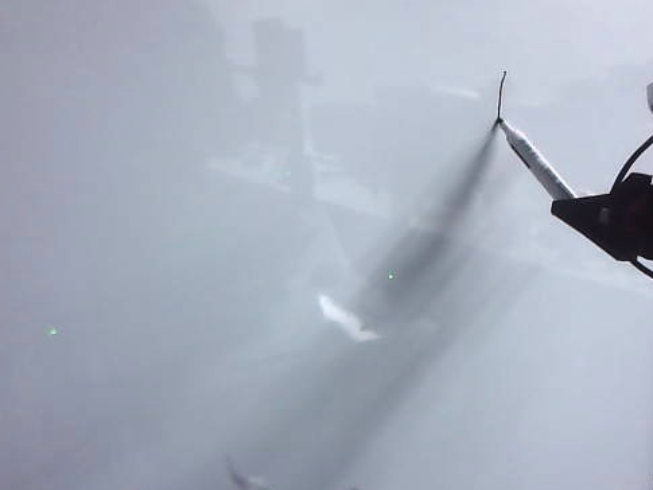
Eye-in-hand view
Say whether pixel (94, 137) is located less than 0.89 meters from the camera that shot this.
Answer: Yes
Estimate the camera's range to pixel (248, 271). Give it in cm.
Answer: 46.4 centimeters
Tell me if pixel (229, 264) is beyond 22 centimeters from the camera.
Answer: Yes
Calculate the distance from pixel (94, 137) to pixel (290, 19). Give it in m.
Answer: 0.153 meters
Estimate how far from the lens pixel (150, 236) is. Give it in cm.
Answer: 42.9 centimeters
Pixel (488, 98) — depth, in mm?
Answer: 517 millimeters
